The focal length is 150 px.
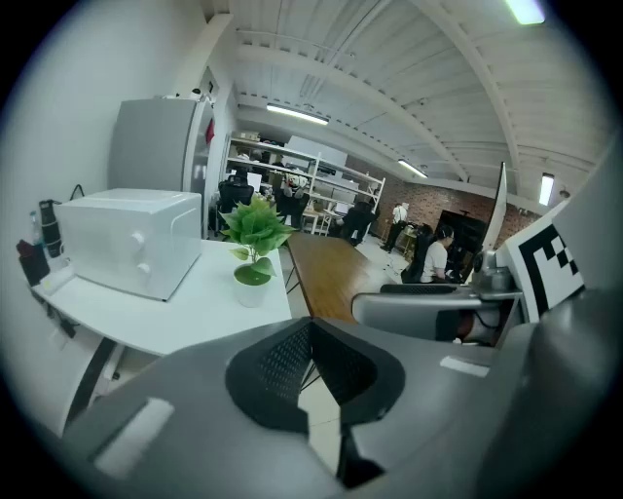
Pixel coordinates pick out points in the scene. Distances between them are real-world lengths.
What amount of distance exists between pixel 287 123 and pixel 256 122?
0.761 metres

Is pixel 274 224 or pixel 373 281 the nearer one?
pixel 274 224

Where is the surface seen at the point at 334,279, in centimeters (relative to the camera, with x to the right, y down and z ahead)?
(11.1, 15.6, 71.0)

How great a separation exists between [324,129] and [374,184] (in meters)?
2.138

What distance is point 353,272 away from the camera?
0.832 m

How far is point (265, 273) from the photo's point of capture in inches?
12.65

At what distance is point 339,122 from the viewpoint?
9.971ft

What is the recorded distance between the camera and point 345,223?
101.22 inches

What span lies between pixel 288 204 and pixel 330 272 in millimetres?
1572

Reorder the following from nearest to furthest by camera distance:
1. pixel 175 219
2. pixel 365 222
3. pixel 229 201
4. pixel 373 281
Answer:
pixel 175 219 < pixel 373 281 < pixel 229 201 < pixel 365 222

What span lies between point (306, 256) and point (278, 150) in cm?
320.3

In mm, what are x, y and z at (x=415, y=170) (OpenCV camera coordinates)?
(2965, -2227, 3421)

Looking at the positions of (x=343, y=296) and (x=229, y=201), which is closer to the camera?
(x=343, y=296)

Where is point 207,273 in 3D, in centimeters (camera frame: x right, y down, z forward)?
(-37.9, 9.4, 46.8)

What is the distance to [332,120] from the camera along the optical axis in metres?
2.989

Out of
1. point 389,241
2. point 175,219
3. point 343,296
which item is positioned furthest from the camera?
point 389,241

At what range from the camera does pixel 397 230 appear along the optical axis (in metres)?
4.470

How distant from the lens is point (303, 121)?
9.871ft

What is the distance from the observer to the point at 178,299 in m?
0.327

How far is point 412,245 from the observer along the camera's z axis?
14.455 ft

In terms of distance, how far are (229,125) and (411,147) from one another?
173.83 inches

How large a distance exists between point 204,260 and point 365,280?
2.584ft

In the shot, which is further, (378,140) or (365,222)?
(378,140)
